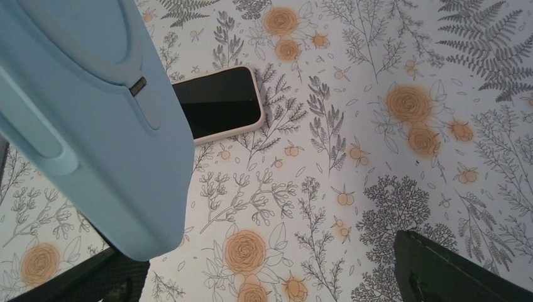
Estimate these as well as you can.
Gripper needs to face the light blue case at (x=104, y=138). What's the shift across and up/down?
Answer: Left: 4 centimetres, up: 5 centimetres.
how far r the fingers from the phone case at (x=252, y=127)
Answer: 19 centimetres.
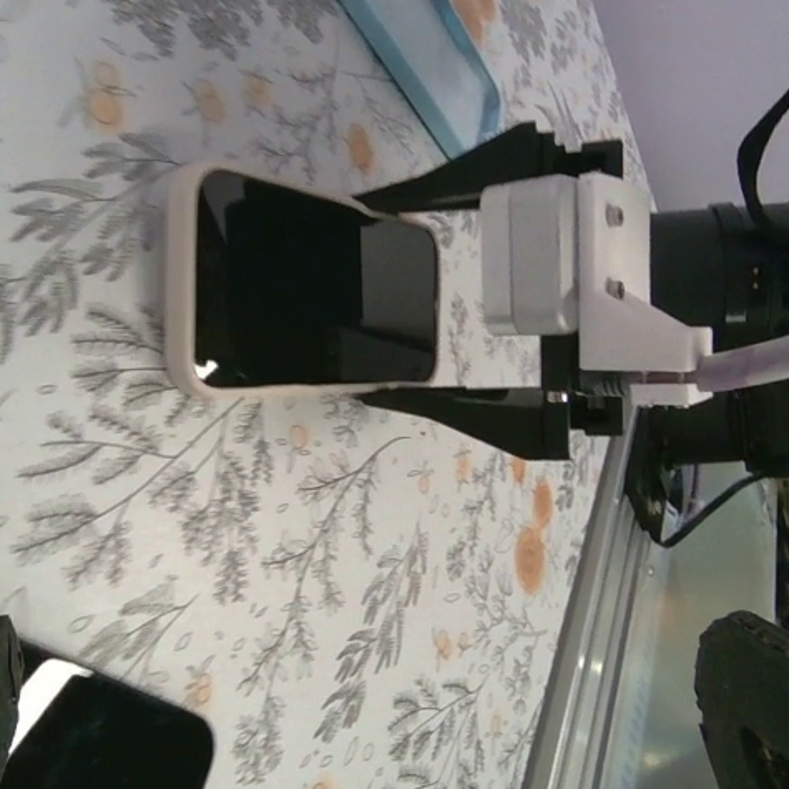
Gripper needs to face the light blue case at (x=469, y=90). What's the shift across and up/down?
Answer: Right: 7 centimetres, up: 6 centimetres.
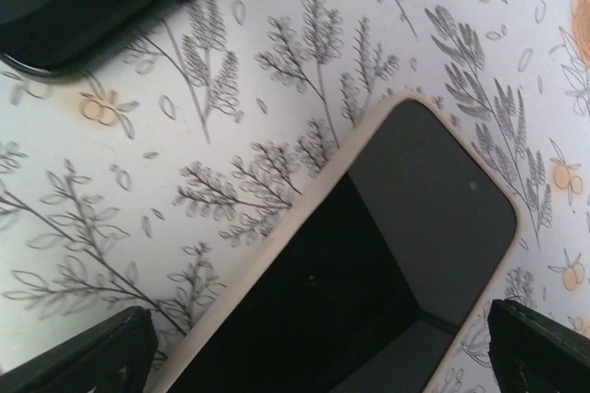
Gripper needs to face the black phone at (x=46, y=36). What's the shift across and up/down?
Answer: Left: 7 centimetres, up: 7 centimetres.
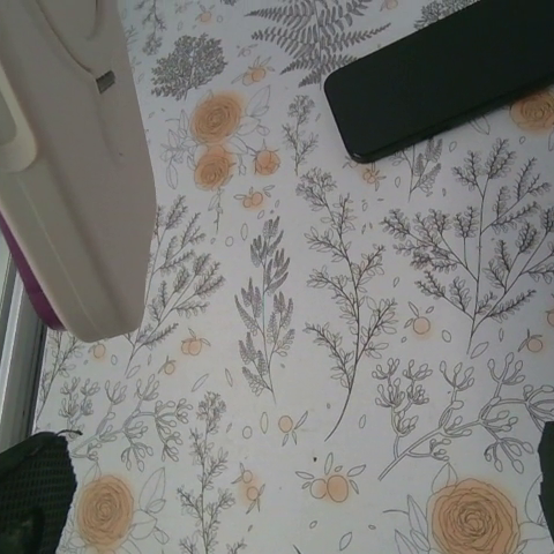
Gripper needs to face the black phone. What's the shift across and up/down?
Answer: Right: 11 centimetres, up: 7 centimetres.
